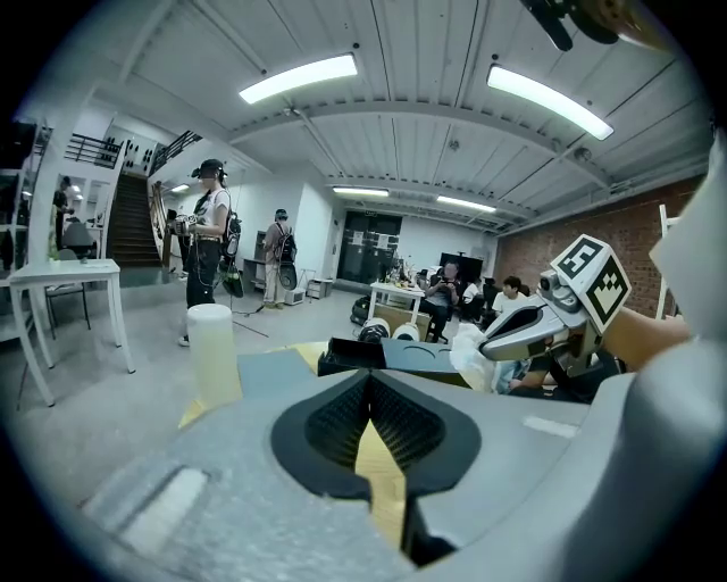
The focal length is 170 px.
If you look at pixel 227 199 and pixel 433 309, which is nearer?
pixel 227 199

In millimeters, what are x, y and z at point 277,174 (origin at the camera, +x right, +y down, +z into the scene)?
(-1932, -2473, 3113)

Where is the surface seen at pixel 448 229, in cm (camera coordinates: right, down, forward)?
(233.7, -167.1, 449.6)

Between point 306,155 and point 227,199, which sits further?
point 306,155

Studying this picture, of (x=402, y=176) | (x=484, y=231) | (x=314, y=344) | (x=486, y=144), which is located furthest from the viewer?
(x=484, y=231)

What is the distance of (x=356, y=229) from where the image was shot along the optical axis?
4.78 metres

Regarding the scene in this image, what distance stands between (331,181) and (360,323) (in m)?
3.27

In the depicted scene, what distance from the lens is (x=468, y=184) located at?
283.3 cm

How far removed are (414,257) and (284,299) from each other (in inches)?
138.50

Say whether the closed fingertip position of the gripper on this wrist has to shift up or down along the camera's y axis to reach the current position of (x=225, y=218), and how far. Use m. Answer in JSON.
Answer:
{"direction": "up", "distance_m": 0.613}

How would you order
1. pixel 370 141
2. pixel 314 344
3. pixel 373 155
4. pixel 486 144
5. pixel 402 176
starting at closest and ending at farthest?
pixel 314 344 → pixel 486 144 → pixel 370 141 → pixel 373 155 → pixel 402 176

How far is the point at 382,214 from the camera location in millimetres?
4637

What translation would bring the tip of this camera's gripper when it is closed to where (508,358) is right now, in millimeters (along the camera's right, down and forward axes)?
(159, 31, 50)

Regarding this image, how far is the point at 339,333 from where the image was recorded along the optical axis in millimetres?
2246

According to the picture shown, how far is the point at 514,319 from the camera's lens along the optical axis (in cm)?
18.8

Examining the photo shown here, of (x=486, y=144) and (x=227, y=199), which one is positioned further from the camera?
(x=486, y=144)

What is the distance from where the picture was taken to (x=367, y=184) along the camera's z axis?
344.5 centimetres

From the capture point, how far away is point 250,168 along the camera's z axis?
323.8 cm

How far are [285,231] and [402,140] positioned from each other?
2.32 metres

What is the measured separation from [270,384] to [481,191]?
4288 mm

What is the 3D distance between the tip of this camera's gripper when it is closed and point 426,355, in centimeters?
34.4

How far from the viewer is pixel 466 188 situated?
299.1 cm

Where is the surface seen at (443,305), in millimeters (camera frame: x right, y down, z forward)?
(1064, 245, 2239)

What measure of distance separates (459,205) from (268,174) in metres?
4.63

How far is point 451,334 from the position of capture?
2.85 metres

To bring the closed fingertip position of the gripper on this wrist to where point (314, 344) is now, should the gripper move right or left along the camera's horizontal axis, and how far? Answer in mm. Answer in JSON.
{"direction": "left", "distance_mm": 162}

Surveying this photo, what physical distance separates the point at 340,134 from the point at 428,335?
10.906ft
